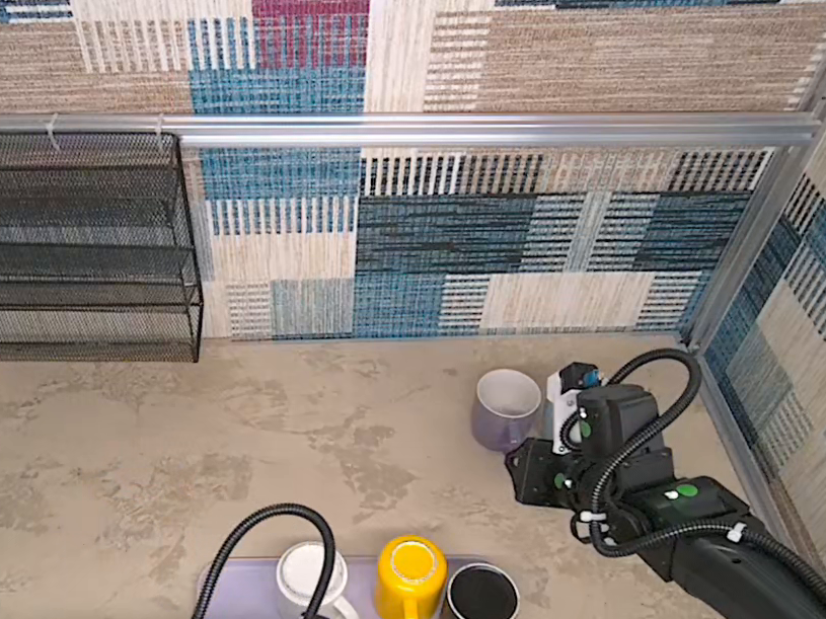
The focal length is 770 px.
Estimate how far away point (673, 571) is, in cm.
59.9
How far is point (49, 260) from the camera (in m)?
1.134
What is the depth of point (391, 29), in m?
0.889
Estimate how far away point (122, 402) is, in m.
1.166
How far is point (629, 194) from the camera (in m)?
1.082
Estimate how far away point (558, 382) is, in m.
0.790
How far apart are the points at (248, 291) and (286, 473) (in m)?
0.303
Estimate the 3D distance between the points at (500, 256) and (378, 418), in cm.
30.9
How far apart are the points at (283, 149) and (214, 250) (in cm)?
19.7
